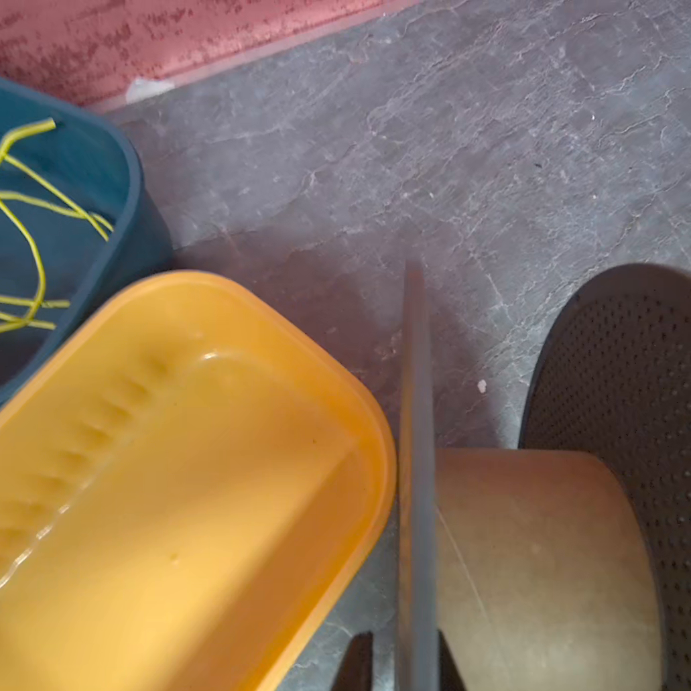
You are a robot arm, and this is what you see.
If you stood behind the camera looking the way it points, which hand would be on the side of the yellow tray @ (59, 637): left or right?
left
If the robot was trying to centre the yellow tray @ (59, 637), did its aim overshoot to the left?
no
